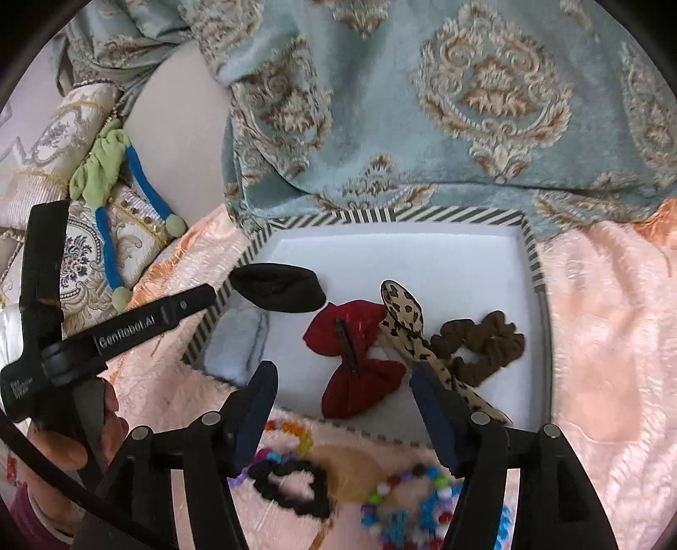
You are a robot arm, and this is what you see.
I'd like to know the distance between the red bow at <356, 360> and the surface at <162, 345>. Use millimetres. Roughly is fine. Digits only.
322
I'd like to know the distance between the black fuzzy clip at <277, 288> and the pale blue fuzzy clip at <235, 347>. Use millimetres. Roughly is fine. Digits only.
72
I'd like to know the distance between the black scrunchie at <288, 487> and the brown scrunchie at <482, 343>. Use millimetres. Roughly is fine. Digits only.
185
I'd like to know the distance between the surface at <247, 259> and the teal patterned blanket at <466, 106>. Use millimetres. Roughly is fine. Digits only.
350
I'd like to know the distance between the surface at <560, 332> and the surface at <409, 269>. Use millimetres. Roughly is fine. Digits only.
161
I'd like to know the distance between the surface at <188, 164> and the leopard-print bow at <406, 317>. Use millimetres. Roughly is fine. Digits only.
651
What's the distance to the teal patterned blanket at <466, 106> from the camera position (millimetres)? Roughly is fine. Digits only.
230
